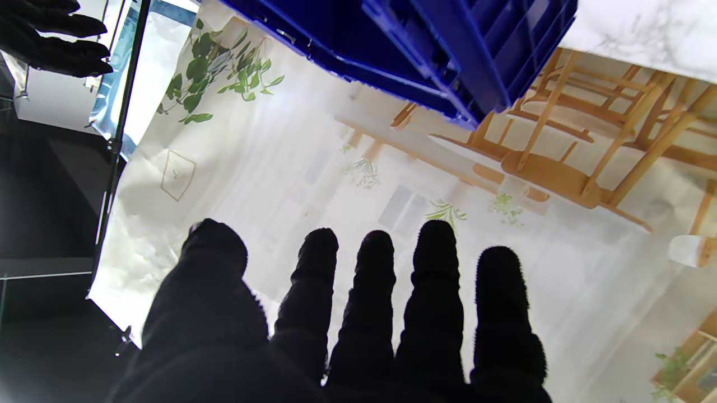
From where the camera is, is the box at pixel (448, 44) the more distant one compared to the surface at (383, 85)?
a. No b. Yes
a. No
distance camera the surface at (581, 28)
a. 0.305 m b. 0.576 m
a. 0.305 m
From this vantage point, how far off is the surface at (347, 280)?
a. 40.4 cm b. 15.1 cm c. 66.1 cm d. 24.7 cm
c. 66.1 cm
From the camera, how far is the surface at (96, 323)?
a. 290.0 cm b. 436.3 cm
a. 290.0 cm
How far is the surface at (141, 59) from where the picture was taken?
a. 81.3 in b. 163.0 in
a. 81.3 in
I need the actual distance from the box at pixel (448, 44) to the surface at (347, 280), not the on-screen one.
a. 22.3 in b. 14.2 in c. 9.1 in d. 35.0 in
a. 22.3 in
